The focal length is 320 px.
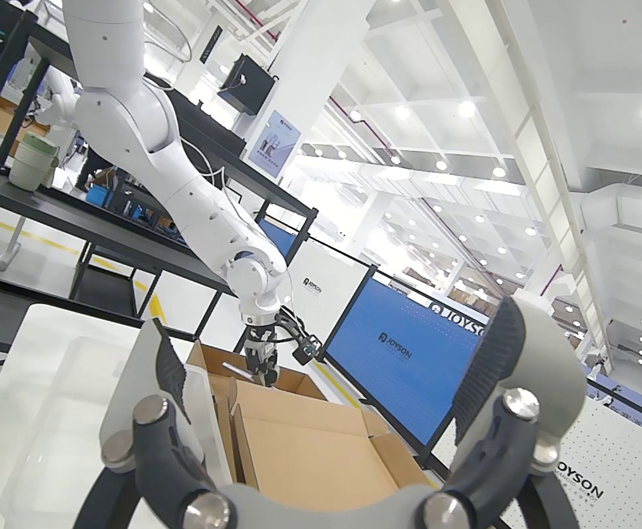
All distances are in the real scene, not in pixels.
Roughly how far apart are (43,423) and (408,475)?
0.521m

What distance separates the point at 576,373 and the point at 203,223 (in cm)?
54.6

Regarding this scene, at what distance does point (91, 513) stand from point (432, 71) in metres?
4.742

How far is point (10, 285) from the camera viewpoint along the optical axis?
879mm

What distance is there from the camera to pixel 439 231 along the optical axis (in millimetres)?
6181

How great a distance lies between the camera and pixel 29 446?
347 millimetres

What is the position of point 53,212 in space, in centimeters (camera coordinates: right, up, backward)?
(-62.0, 11.8, -76.1)

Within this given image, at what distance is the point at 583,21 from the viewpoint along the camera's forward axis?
8.727 feet

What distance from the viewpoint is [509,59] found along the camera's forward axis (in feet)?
9.985

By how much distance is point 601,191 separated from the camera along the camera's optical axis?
3.950 m

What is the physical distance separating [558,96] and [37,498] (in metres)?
4.821

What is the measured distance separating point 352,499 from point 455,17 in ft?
11.445

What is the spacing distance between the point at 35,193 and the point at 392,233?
6149 millimetres

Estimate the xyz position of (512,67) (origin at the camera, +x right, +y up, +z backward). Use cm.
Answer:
(192.9, 200.1, -308.9)

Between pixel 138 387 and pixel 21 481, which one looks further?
pixel 21 481

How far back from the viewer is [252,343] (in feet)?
2.094

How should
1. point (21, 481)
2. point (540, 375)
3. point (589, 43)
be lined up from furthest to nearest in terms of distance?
point (589, 43)
point (21, 481)
point (540, 375)

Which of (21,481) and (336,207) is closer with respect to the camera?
(21,481)

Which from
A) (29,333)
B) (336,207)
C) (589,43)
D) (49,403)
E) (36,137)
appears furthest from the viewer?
(336,207)

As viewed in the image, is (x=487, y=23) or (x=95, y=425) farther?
(x=487, y=23)

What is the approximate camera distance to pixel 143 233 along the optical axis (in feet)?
3.441

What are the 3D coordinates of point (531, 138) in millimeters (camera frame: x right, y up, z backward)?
(2392, 1431, -3467)

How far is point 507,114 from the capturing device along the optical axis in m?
3.208
